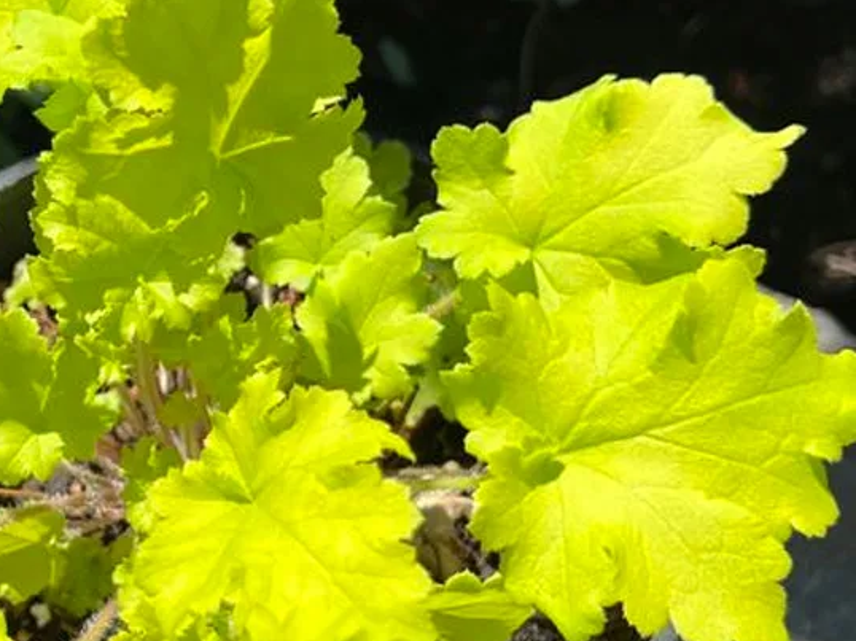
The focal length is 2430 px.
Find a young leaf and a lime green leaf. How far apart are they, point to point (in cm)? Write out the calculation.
Young leaf: at (597, 185), depth ~ 53.7 cm
Lime green leaf: at (190, 120), depth ~ 49.9 cm
Offset across the image ~ 9.0 cm
Depth offset = 53.7 - 49.9 = 3.8 cm
Total distance = sqrt(offset across the image**2 + depth offset**2) = sqrt(9.0**2 + 3.8**2) = 9.8 cm
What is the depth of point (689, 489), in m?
0.50
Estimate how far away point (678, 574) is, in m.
0.50
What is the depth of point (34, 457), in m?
0.54
